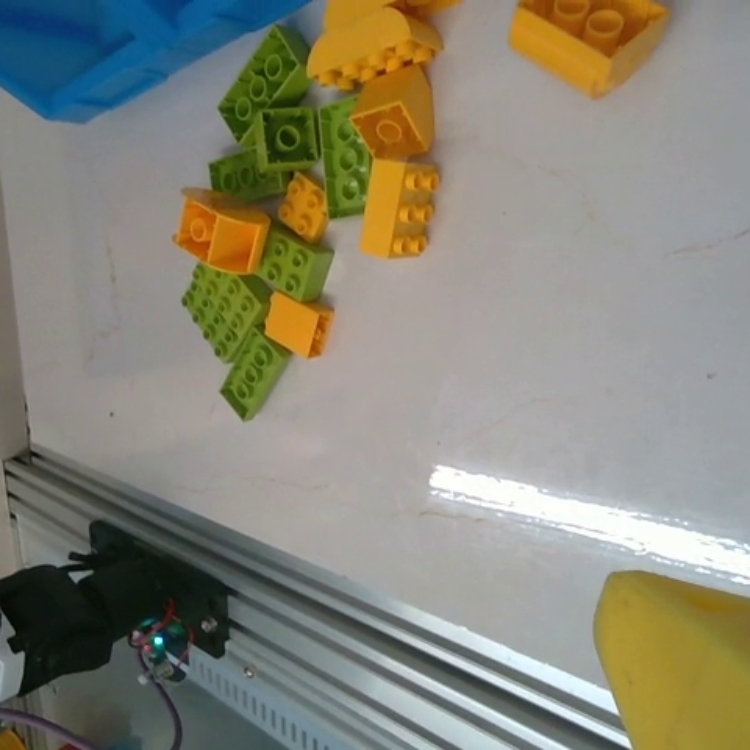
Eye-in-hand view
**Suppose the orange lego @ [400, 194] was the goal and the gripper had been traveling to the left as the camera sees it. Has it overshot or stopped short?**
overshot

**Suppose the image is rotated 180 degrees. Which of the orange-yellow brick @ [299, 327] or the orange lego @ [400, 194] would end up nearer the bottom edge?**
the orange lego

**To push the lime green brick @ [261, 360] toward the orange lego @ [400, 194], should I put my hand on the left or right side of the lime green brick @ [261, 360], as seen from the camera?**
left

